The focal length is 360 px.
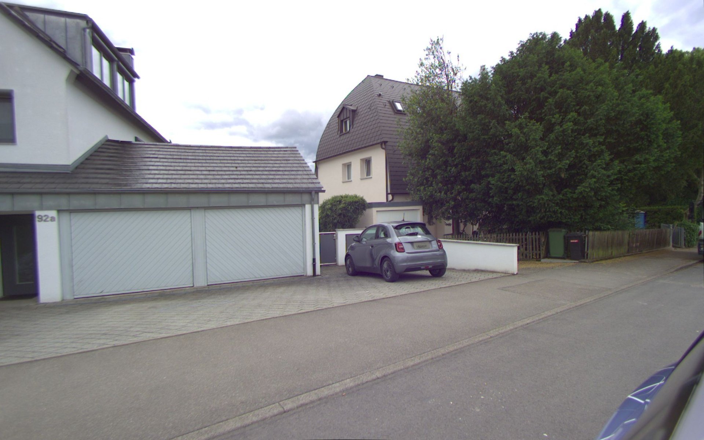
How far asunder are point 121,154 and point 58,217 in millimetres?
3152

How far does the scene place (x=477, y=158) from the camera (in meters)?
13.8

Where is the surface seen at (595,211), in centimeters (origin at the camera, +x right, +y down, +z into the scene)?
(953, -16, 1397)

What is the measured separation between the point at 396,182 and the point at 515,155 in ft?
23.7

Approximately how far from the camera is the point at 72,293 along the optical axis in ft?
29.5

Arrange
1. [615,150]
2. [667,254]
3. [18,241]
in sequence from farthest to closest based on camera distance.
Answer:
1. [667,254]
2. [615,150]
3. [18,241]

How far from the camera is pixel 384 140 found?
19540mm

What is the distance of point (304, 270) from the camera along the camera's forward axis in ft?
36.9

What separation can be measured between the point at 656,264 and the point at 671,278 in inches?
114

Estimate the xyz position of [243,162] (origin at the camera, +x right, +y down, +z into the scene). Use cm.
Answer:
(-346, -169, 1211)

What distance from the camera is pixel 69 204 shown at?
885cm

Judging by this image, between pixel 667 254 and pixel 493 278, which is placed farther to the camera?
pixel 667 254

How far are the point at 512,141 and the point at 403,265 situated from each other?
6.96 meters

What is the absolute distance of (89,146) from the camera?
1086cm

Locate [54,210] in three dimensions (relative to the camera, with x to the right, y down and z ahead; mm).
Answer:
(-7028, -132, 8745)

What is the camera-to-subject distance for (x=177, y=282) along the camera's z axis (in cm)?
990

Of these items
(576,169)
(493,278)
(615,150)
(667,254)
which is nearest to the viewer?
(493,278)

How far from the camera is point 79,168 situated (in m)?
9.89

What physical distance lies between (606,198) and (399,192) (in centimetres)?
936

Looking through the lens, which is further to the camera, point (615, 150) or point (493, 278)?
point (615, 150)

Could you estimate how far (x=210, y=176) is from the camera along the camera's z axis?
10656mm

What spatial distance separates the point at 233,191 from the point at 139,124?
26.5 ft
